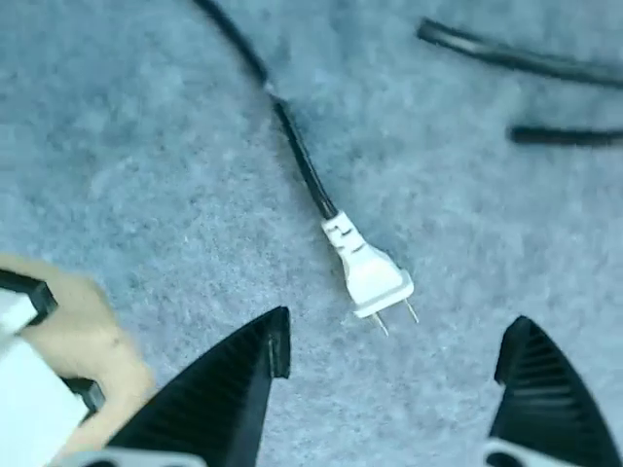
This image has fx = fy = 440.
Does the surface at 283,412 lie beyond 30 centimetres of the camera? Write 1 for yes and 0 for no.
0
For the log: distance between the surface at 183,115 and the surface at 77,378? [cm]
approximately 12.8 centimetres
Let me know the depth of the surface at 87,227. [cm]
approximately 16.4 centimetres
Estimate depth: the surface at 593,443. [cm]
approximately 7.7 centimetres
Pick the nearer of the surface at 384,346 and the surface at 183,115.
the surface at 183,115
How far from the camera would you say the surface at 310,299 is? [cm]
approximately 17.8 centimetres
